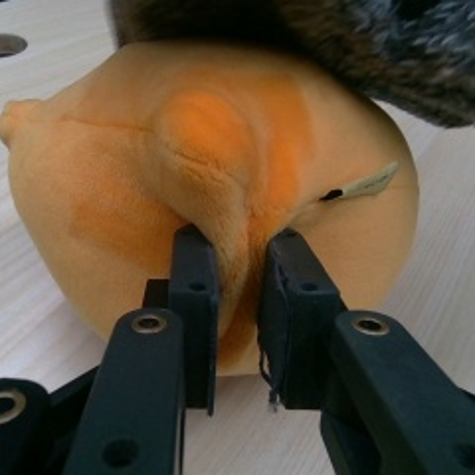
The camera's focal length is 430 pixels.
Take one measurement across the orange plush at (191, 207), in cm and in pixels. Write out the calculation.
True size ≈ 9.7 cm
Edge pixels: (54, 276), (383, 112)
Size in the image = √((383 - 54)² + (276 - 112)²) = 368 px
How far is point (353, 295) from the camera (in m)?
0.11
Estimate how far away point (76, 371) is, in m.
0.17
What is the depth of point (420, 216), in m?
0.26
